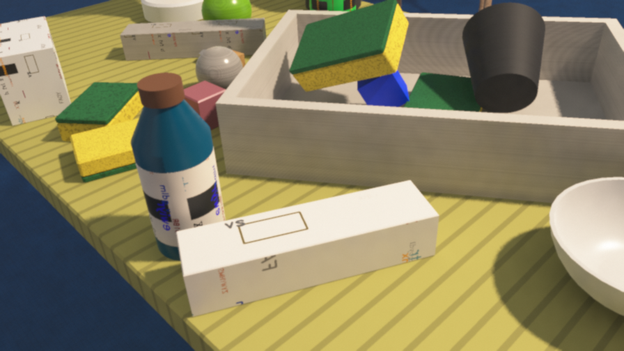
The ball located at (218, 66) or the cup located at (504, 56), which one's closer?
cup
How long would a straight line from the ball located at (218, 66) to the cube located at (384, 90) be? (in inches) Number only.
7.8
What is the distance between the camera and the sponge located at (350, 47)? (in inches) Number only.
22.1
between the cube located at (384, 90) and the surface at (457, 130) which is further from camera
cube located at (384, 90)
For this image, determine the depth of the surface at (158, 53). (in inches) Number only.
30.5
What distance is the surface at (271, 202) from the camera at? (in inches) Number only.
19.4
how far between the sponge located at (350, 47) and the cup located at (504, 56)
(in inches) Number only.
5.9
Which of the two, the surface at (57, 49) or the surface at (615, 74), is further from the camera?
surface at (57, 49)
